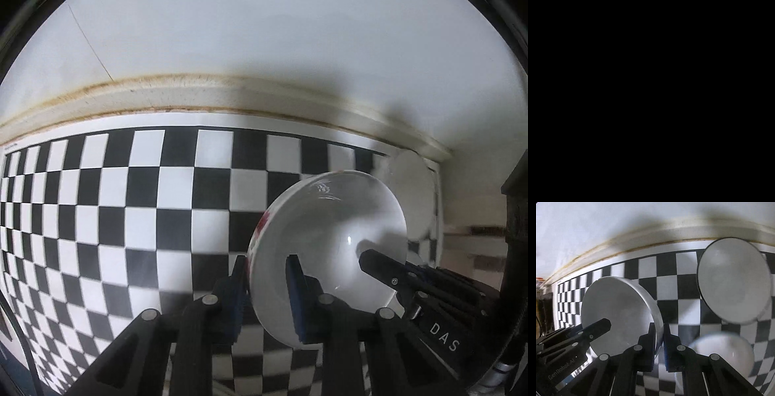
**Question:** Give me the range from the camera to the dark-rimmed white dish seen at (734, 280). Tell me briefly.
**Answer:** It's about 14.4 centimetres away.

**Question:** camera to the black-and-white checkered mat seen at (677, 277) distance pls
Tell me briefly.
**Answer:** Its depth is about 18.5 centimetres.

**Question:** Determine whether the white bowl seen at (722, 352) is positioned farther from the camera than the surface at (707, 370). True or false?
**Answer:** true

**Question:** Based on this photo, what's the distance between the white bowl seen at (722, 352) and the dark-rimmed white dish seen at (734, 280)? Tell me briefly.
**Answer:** About 12.6 centimetres.

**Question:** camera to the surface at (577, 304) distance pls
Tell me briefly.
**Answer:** 29.7 centimetres.

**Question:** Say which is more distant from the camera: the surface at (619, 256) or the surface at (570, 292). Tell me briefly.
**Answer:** The surface at (570, 292), by depth.

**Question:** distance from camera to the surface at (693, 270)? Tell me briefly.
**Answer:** Approximately 17.5 centimetres.

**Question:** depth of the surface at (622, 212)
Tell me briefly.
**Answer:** The depth is 11.9 centimetres.

